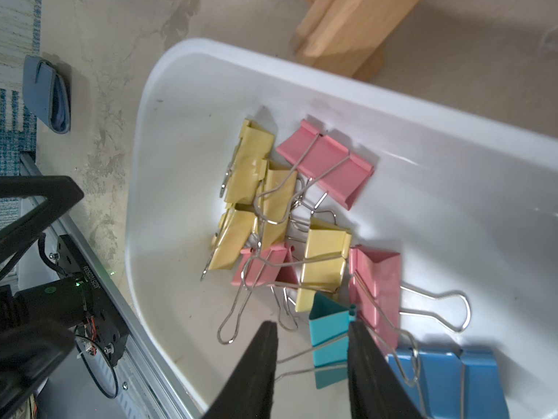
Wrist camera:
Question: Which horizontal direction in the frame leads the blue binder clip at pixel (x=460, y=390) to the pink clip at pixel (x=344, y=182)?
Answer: left

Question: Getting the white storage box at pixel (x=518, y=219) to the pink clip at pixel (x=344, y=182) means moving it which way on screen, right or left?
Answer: left

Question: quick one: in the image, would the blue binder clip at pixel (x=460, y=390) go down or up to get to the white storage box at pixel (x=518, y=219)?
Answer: up

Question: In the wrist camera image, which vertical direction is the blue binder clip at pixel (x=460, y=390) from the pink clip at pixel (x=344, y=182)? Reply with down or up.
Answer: down

